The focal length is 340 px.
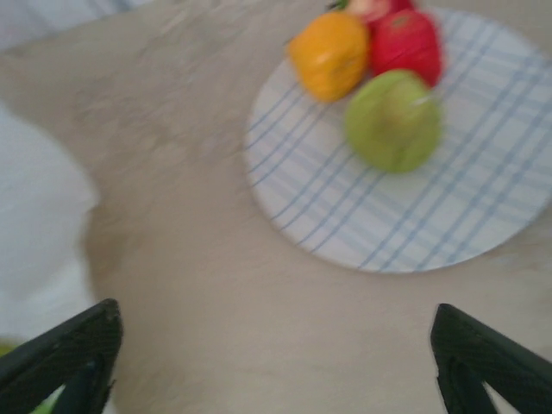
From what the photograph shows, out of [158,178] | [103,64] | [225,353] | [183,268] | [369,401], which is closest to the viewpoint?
[369,401]

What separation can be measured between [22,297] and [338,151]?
34.3 centimetres

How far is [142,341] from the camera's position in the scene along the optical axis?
292 millimetres

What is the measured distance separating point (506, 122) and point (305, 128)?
0.528ft

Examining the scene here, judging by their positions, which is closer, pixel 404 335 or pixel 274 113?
pixel 404 335

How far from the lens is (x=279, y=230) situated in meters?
0.289

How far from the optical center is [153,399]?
10.67 inches

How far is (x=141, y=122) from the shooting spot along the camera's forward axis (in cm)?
38.7

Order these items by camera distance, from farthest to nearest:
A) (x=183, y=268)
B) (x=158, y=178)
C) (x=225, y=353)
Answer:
(x=158, y=178), (x=183, y=268), (x=225, y=353)

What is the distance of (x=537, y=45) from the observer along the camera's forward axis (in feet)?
0.930

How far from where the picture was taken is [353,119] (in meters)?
0.250

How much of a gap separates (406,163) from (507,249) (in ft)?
0.303

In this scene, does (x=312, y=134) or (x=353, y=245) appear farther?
(x=312, y=134)

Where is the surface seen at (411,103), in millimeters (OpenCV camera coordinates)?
(82, -60, 201)

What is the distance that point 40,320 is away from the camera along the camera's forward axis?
0.328 m

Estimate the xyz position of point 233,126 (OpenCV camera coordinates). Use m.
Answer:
(-0.041, -0.080, 0.346)

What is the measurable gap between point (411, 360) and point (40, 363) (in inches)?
9.02

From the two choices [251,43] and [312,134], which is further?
[251,43]

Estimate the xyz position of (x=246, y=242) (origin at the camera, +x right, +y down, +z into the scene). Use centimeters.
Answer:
(-2.4, 3.3, 29.7)

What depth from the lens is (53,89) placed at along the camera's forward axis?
45.7 cm

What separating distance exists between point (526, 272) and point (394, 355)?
0.107 meters

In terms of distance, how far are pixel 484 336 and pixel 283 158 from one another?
24.8 cm

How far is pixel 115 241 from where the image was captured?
13.30 inches
